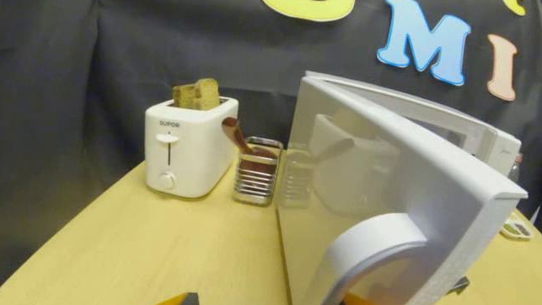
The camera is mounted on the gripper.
Where in the image do you see the microwave door, and how far from the camera (in centimetres)? [394, 157], 13.3 cm
At what distance from the camera does pixel [406, 222] appear? 10.6 cm
From the camera, how far is pixel [35, 228]? 53.1 cm
Where in the image do you see a toaster, and how far from the camera (in centimetres)? [187, 144], 44.2 cm
